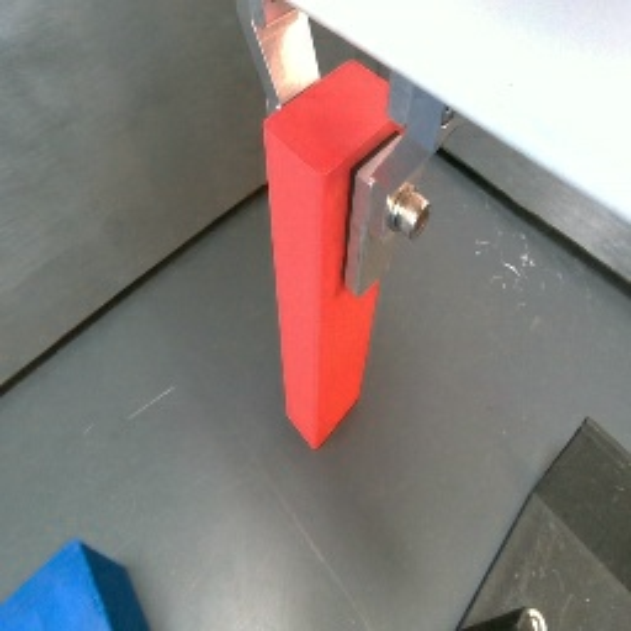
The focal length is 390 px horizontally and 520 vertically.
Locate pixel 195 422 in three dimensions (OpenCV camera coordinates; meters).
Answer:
(-0.068, 0.048, 0.234)

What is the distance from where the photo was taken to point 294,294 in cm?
15.5

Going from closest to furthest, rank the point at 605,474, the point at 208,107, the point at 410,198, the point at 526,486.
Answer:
the point at 410,198 < the point at 605,474 < the point at 526,486 < the point at 208,107

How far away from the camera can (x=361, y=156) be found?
0.118 metres

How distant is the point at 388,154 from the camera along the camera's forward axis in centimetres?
11.3

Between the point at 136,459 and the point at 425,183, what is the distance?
10.62 inches

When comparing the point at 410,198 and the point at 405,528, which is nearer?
the point at 410,198

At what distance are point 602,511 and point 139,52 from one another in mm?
344

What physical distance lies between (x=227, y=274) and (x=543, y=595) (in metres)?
0.235

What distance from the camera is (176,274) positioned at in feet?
0.937

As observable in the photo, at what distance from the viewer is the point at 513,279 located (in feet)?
0.918

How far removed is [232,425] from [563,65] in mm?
207

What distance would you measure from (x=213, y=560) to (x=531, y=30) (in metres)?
0.207

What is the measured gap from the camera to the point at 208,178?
295mm

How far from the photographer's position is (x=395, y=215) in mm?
115

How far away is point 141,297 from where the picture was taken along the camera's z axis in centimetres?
27.6

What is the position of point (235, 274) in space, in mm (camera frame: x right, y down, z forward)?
(-53, -24, 284)

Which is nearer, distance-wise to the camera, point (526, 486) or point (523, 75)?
point (523, 75)

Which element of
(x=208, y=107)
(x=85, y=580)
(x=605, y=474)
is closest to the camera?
(x=85, y=580)

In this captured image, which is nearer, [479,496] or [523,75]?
[523,75]

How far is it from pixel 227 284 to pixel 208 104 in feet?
0.344

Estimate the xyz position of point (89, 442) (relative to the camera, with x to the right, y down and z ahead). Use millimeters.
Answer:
(-130, 56, 228)

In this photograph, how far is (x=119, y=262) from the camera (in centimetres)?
26.8
